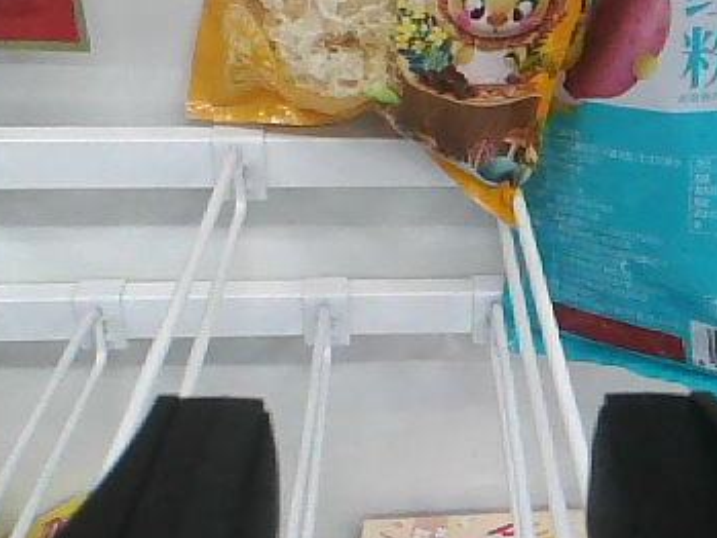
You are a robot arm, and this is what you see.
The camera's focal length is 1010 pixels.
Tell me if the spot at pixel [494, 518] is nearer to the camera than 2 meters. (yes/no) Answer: Yes
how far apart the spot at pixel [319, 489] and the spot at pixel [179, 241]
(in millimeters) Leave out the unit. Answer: 211
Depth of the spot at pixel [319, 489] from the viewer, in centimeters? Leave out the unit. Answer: 68.2
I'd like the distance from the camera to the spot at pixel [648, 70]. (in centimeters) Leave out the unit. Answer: 40.2
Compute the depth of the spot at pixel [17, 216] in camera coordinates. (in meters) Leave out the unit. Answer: 0.558
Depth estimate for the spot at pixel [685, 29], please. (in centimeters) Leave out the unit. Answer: 38.8
